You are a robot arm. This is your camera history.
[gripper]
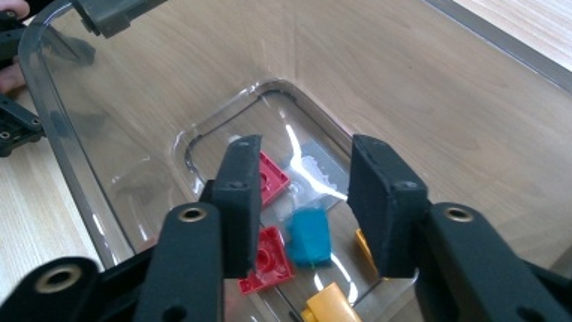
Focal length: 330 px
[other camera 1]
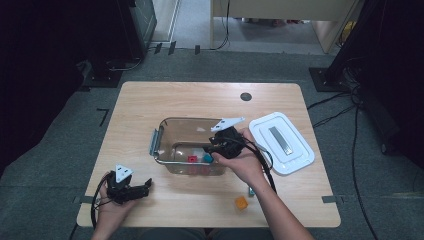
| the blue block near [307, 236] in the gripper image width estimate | 3 centimeters |
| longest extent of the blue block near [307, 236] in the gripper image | 4 centimeters |
